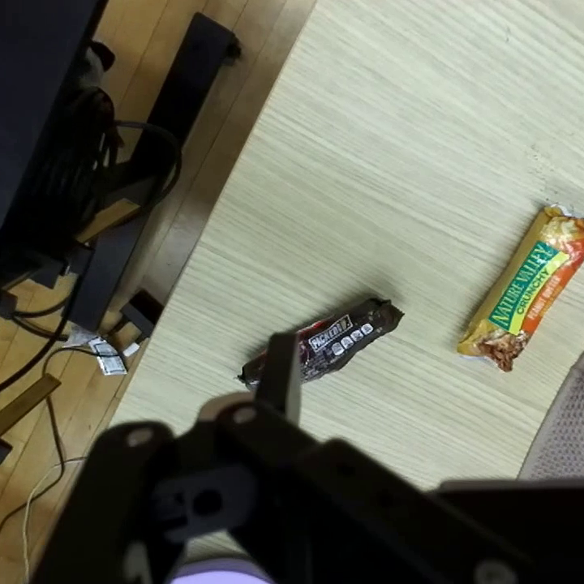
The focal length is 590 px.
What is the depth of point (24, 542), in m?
1.398
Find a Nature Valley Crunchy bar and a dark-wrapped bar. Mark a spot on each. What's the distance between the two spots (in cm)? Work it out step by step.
Nature Valley Crunchy bar: at (530, 288), depth ≈ 40.9 cm
Dark-wrapped bar: at (343, 337), depth ≈ 41.5 cm
Difference across the image ≈ 13.3 cm
Depth difference = 41.5 − 40.9 = 0.6 cm
Distance = √(difference across the image² + depth difference²) = √(13.3² + 0.6²) = 13.3 cm
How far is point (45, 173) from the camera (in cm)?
42.4
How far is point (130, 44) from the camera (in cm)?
108.1
